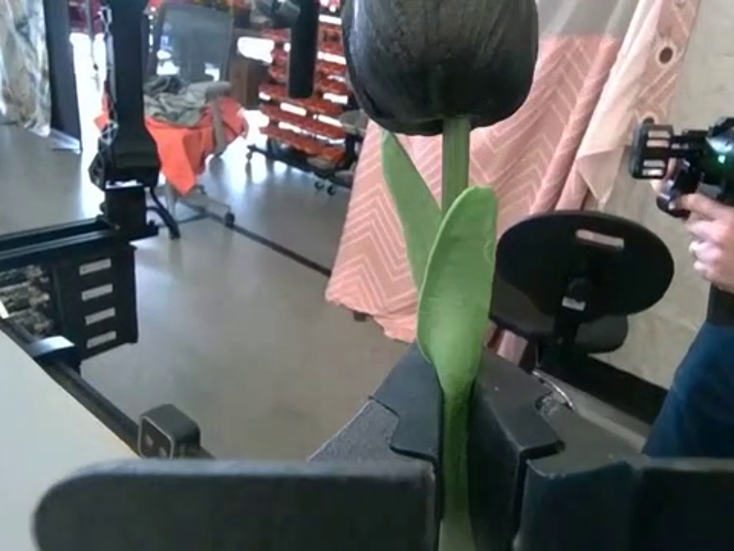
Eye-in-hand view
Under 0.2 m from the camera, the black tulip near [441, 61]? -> yes
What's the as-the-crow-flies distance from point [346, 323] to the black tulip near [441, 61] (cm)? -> I'd say 221.9 cm.
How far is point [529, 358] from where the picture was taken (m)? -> It's about 1.564 m away.
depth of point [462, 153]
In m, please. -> Its depth is about 0.098 m.
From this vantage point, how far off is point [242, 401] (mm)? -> Approximately 1741 mm.
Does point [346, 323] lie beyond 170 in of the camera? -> no
